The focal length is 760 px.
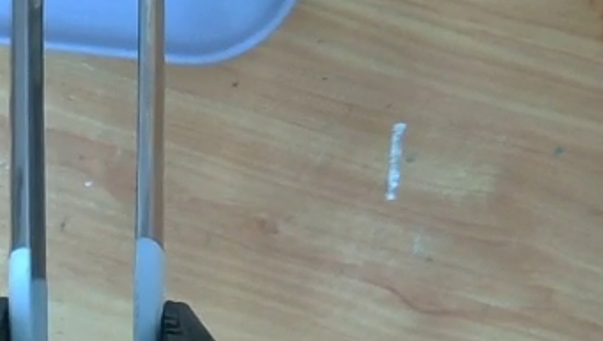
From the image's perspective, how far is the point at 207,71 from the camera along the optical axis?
258 millimetres

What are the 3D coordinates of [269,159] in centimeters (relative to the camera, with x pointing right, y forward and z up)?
(-1.2, 26.4, 0.3)

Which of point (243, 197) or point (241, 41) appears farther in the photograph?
point (243, 197)

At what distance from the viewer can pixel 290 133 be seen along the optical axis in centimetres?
26.3

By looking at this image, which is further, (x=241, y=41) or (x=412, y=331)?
(x=412, y=331)

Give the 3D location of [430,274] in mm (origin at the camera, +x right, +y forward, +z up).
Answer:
(42, 274, -36)

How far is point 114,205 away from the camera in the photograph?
262mm

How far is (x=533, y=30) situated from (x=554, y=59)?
0.011 m

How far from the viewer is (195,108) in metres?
0.259

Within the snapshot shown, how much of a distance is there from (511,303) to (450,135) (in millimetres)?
62

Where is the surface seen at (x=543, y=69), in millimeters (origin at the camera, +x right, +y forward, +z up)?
(74, 266, 31)

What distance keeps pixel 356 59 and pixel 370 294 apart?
80 mm

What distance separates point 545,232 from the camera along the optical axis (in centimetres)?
27.5

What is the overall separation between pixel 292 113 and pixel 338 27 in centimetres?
3.1

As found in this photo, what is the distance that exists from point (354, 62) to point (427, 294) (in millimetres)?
83

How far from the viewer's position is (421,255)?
0.273 metres

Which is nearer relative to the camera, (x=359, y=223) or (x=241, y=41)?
(x=241, y=41)

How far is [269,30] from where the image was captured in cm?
24.3

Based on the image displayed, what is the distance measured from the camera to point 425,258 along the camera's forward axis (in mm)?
273

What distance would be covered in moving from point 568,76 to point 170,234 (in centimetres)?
13.7

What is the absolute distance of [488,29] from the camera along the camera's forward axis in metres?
0.263
